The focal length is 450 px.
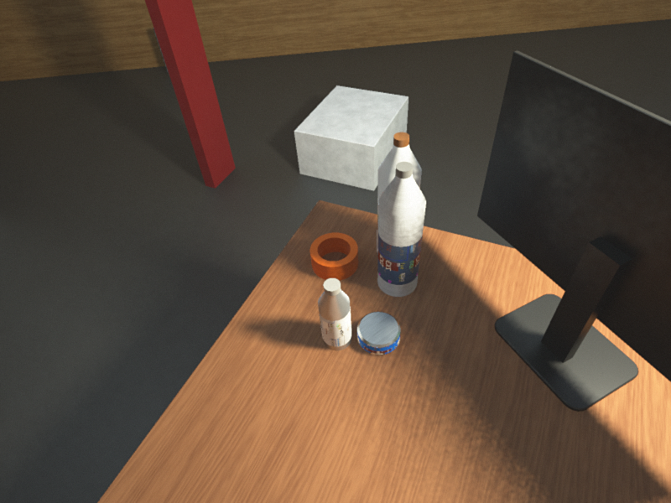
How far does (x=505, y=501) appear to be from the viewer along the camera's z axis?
692 millimetres

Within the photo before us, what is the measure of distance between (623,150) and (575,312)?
0.284 meters

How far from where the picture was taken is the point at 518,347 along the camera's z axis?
86.6cm

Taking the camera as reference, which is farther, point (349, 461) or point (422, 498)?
point (349, 461)

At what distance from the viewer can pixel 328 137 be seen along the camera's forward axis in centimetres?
212.2

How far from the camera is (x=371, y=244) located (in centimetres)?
109.9

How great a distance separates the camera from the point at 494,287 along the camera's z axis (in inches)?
38.69

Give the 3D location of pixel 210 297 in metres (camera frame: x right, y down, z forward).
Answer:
(-0.506, 0.184, 1.815)

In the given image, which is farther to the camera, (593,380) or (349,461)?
(593,380)

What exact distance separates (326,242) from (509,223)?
406 millimetres

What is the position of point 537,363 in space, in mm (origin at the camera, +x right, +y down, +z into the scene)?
(377, 209, 840)

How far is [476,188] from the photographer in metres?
2.200

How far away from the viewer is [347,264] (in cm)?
99.7

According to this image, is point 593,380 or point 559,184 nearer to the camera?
point 559,184

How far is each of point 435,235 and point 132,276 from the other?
138.5cm

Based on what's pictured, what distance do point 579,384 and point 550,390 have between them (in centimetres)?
5.1

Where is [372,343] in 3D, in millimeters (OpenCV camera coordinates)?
(72, 176, 862)

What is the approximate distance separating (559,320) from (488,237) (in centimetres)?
120.0

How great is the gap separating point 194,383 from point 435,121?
2231 mm

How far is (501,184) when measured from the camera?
0.848 metres

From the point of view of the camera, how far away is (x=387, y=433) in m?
0.775
